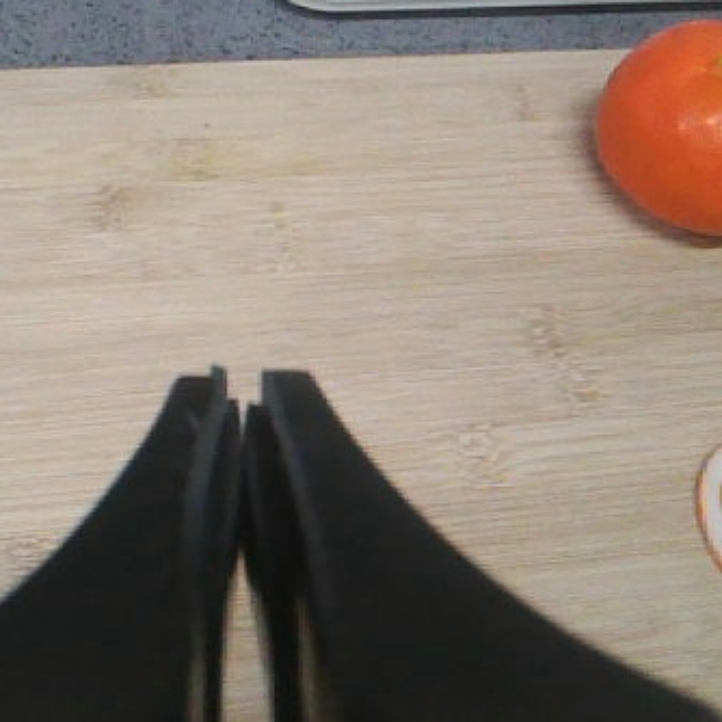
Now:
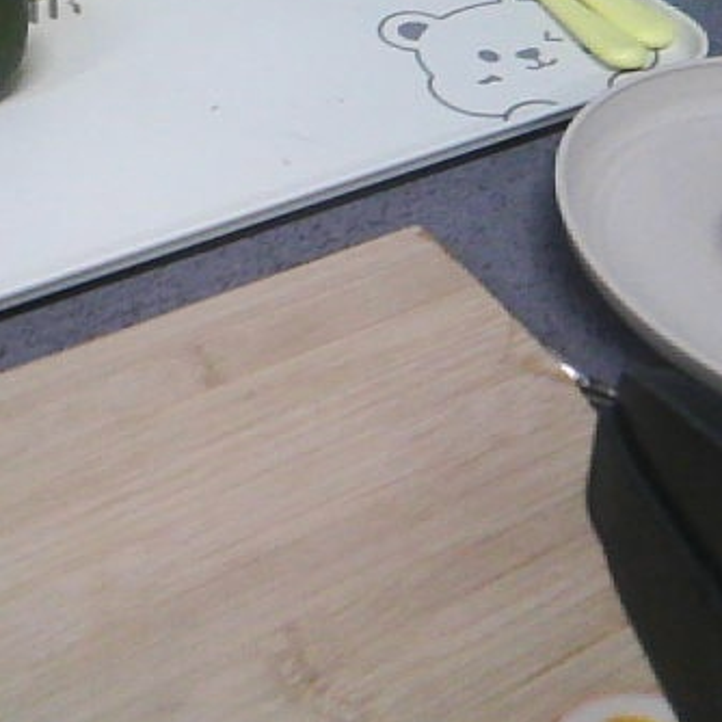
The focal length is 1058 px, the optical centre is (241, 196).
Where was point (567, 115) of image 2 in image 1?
out of view
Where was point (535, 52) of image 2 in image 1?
out of view
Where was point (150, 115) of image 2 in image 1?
out of view
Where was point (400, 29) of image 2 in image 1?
out of view
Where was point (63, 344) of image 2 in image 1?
[401, 54]
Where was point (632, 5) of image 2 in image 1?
out of view
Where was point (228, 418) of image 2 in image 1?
[531, 148]
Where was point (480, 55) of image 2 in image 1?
out of view
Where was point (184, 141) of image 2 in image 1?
out of view
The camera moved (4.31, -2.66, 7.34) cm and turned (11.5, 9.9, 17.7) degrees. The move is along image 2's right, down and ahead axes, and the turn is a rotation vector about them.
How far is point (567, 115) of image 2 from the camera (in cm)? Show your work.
In image 1: out of view, so can't triangulate
Estimated depth ≈ 43.7 cm
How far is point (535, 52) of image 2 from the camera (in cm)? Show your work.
In image 1: out of view, so can't triangulate
Estimated depth ≈ 48.4 cm
